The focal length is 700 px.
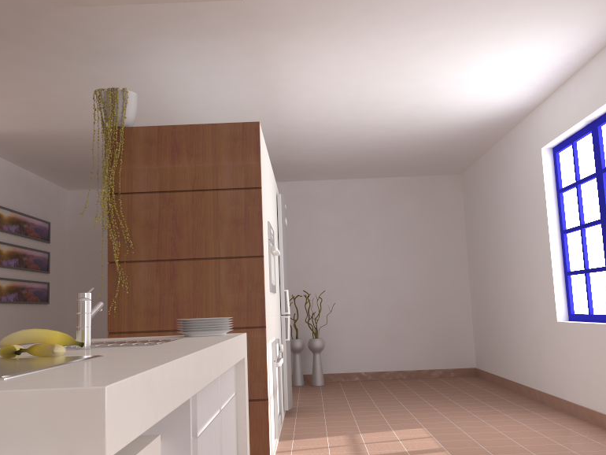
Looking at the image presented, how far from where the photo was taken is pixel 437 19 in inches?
156

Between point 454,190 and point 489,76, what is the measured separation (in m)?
3.90

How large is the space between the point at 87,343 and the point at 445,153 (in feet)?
19.6

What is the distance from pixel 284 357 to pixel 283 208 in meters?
1.29

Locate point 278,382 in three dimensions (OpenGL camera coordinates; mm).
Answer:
(-174, -1083, -4931)

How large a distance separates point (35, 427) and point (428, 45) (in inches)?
151

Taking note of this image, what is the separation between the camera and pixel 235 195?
4.06 meters

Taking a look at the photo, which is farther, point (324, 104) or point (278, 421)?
point (324, 104)

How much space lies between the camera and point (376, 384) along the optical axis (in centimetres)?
808

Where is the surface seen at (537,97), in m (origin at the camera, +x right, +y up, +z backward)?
(1.89, 1.05, -5.57)

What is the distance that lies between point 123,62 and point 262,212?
4.54 ft

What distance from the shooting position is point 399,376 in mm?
8560

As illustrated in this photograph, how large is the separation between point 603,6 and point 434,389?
462 centimetres

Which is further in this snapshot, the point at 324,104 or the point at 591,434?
the point at 324,104

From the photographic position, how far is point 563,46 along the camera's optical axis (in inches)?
175

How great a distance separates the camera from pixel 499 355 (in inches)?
294

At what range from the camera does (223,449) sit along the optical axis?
2.49 m

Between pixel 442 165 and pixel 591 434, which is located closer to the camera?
pixel 591 434

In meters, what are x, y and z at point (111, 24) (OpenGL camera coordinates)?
(-1.06, 1.13, -3.84)

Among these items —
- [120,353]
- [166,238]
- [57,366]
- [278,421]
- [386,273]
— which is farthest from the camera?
[386,273]

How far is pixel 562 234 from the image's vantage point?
18.7 feet

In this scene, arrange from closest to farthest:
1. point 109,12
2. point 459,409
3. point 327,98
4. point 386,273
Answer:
point 109,12 → point 327,98 → point 459,409 → point 386,273

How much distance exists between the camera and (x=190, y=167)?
4.08m
